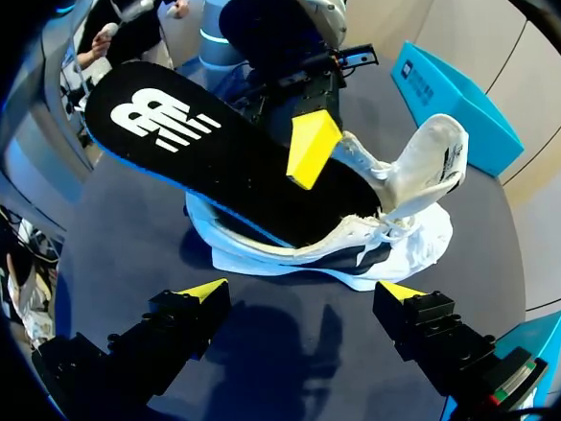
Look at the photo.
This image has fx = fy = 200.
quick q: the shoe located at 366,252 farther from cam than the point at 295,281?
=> no
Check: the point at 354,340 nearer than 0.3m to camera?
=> yes
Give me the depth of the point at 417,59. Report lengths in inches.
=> about 12.3in
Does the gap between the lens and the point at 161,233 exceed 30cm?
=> no
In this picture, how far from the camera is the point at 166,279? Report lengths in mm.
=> about 194mm
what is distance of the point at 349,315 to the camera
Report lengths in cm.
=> about 18.6cm
